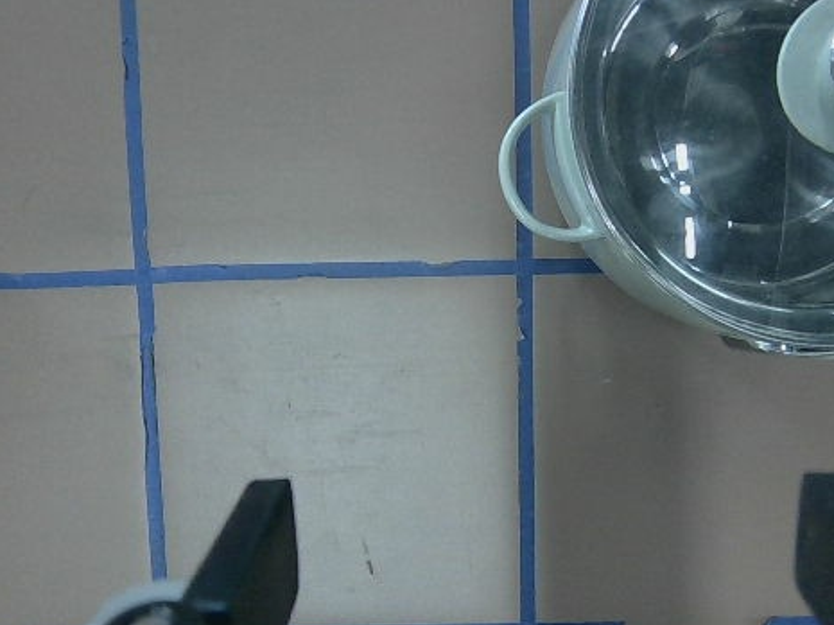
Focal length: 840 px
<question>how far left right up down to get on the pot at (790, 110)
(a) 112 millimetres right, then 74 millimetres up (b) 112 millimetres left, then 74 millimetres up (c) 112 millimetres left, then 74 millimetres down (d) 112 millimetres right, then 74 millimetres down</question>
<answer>(a)</answer>
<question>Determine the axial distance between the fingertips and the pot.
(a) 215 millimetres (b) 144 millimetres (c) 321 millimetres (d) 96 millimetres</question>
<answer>(a)</answer>
